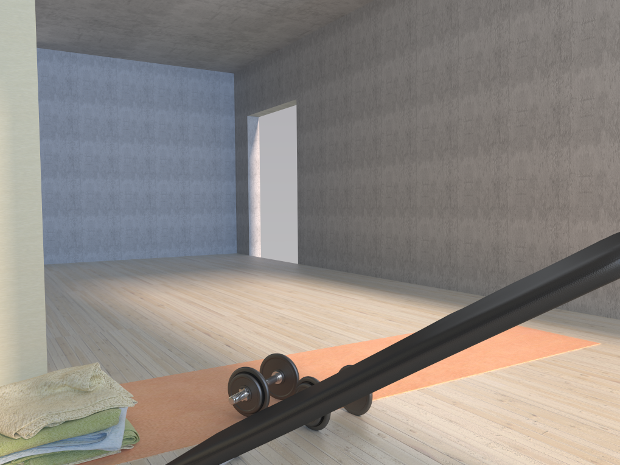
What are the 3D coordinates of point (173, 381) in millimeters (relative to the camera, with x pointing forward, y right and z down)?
(2274, -574, 627)

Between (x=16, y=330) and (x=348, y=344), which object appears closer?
(x=16, y=330)

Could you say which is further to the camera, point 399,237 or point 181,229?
point 181,229

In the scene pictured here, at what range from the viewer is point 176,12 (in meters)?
5.65

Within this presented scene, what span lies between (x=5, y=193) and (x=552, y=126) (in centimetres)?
337

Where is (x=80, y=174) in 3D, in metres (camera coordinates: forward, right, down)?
(7.19, -3.06, -0.77)

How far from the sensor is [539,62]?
12.5 feet

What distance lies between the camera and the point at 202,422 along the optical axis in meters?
1.84

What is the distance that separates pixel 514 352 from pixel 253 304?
198cm

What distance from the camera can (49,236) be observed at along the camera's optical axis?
7022 millimetres

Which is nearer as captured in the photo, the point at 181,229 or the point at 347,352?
the point at 347,352

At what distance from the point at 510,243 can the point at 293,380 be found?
8.72 ft

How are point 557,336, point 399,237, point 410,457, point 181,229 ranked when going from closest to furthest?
point 410,457 < point 557,336 < point 399,237 < point 181,229

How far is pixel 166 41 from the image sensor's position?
6.65 meters

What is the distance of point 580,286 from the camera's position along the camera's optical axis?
2.54 ft

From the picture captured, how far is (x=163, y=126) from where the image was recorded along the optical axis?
25.4ft

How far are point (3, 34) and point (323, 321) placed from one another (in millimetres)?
2272

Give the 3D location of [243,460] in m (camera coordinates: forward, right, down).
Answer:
(1.57, -0.19, 0.66)

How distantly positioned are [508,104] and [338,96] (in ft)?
7.50

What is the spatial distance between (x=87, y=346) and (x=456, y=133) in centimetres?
324

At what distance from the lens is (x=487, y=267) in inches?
168

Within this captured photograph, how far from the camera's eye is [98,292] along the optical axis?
4670 millimetres

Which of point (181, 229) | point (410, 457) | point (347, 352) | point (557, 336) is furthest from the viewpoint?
point (181, 229)
